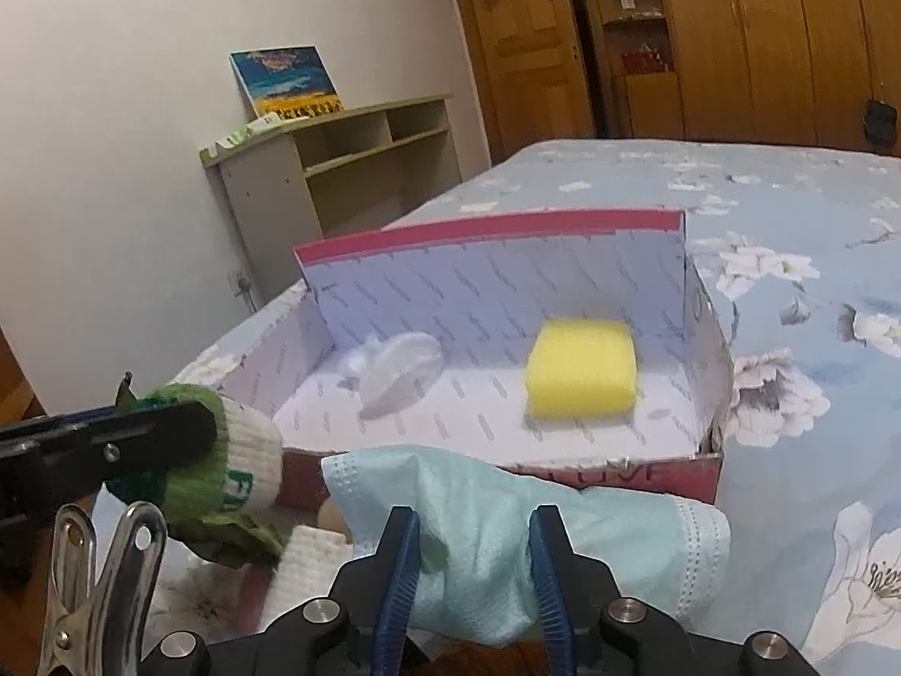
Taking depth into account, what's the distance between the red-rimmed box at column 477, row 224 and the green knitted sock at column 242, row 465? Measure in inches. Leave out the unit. 8.1
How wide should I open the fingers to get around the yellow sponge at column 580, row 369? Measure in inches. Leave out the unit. 2.4
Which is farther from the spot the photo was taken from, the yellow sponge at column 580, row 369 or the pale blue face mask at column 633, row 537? yellow sponge
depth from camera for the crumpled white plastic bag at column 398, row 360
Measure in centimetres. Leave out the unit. 29.2
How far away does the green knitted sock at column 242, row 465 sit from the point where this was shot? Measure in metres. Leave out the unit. 0.149
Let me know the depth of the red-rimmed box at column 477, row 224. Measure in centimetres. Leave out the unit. 28.7
